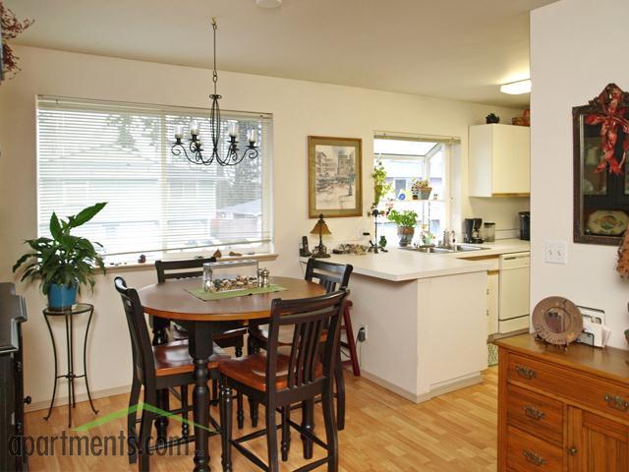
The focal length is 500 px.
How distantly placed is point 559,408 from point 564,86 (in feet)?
5.18

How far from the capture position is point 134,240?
12.5 ft

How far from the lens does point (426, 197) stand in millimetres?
5289

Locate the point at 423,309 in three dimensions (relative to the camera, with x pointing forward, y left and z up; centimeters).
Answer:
(339, -74, -50)

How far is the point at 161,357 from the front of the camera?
254 centimetres

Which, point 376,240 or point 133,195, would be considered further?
point 376,240

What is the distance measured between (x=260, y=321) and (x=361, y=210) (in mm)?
2233

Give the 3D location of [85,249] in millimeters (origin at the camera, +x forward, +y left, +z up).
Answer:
(3213, 1466, -85)

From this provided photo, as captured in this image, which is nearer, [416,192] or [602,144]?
[602,144]

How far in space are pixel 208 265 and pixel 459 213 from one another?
345 cm

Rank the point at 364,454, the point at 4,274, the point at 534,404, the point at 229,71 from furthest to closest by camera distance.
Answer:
the point at 229,71
the point at 4,274
the point at 364,454
the point at 534,404

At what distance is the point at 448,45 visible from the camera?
11.2 feet

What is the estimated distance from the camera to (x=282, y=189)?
14.2 feet

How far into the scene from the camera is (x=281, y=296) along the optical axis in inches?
107

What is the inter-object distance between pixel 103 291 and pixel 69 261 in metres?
0.49

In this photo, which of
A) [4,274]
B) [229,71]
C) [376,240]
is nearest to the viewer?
[4,274]

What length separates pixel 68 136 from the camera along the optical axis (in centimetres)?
354

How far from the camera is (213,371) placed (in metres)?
2.49

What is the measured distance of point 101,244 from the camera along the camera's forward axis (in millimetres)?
3676

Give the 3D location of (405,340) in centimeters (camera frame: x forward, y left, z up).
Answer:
(349, -63, -73)

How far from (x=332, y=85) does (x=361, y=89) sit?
32 centimetres

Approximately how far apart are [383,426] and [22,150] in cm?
296

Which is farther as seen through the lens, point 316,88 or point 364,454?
point 316,88
